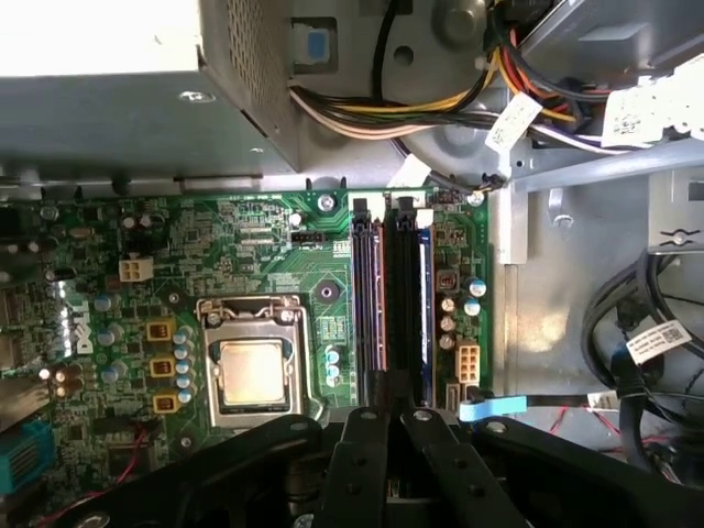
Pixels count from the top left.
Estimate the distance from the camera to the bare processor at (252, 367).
0.213 m

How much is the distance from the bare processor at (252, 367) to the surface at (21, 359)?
0.116 m

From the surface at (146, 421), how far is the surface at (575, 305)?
0.234 m

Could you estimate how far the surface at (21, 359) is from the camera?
0.214 m

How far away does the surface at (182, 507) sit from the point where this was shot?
0.079 m

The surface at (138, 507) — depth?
0.079 m

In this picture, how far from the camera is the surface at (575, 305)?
0.236 m

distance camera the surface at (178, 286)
0.212 m

